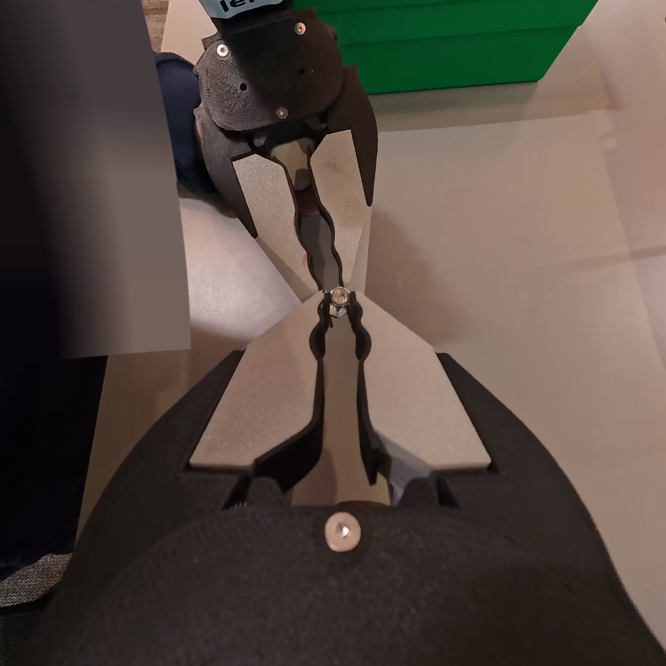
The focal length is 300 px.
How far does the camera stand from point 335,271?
0.26 m

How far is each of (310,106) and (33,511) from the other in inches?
16.13

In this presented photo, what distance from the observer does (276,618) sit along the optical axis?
0.04m

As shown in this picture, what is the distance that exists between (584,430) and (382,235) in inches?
8.62

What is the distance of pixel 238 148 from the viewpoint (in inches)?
6.20

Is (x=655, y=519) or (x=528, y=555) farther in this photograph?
(x=655, y=519)

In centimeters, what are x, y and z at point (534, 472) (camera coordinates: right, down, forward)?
(4.1, 2.8, 6.3)

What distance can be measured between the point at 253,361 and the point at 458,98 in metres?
0.37

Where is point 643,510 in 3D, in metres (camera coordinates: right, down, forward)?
(0.213, 0.120, 0.207)

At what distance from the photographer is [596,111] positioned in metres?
0.30

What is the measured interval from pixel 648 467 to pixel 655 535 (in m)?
0.04

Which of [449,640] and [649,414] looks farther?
[649,414]

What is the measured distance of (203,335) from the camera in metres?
0.25

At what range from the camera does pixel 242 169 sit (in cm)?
15.8

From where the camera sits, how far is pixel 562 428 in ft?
0.73

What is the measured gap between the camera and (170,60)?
23.6 cm

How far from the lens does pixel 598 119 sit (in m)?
0.29

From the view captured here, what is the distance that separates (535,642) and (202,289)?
0.902 ft

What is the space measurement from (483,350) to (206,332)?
8.88 inches

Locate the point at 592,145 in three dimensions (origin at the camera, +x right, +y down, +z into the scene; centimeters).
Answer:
(25.6, -18.6, 28.6)

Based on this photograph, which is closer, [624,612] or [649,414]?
[624,612]
